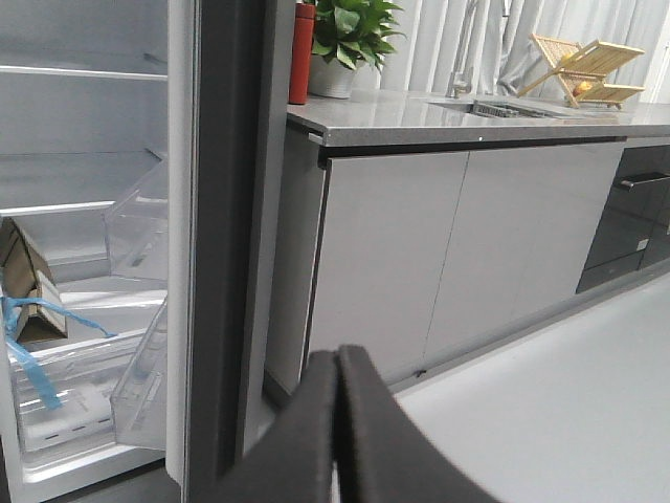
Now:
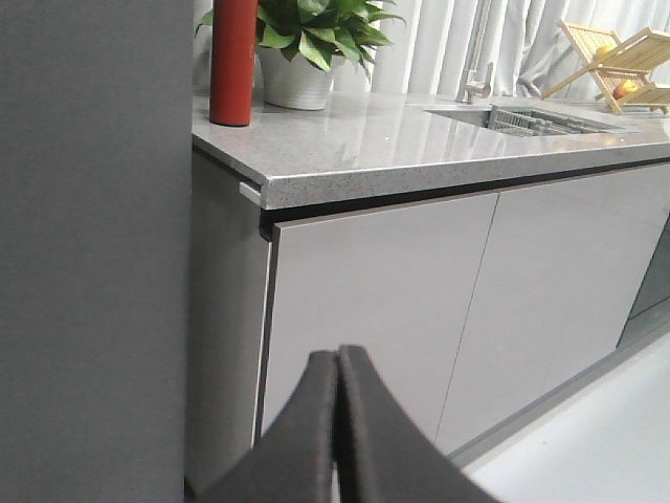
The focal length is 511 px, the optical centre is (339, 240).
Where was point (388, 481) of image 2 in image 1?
on the gripper
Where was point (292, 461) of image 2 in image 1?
on the gripper
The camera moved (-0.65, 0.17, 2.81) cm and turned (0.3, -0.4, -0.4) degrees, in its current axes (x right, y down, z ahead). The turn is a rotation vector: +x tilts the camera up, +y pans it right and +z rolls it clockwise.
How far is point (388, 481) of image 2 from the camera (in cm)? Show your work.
Same point in image 1: it moves with the camera, so can't triangulate
Estimated depth: about 6.6 cm
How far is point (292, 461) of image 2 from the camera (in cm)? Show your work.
Same point in image 1: it moves with the camera, so can't triangulate
Estimated depth: about 7.1 cm
